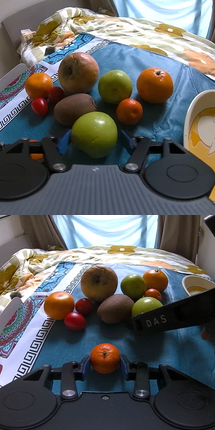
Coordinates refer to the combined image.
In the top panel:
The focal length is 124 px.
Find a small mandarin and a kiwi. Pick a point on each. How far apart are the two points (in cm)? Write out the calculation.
Small mandarin: pixel (129, 111), depth ≈ 15.6 cm
Kiwi: pixel (74, 108), depth ≈ 16.6 cm
Difference in the image plane ≈ 7.2 cm
Depth difference = 16.6 - 15.6 = 1.0 cm
Total distance = √(difference in the image plane² + depth difference²) = √(7.2² + 1.0²) = 7.3 cm
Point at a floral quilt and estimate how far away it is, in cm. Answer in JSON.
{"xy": [126, 29], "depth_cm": 84.7}
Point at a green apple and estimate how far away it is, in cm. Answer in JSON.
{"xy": [94, 134], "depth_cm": 12.5}
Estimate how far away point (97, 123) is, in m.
0.132
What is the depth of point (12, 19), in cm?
78.5
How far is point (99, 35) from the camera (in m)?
0.867
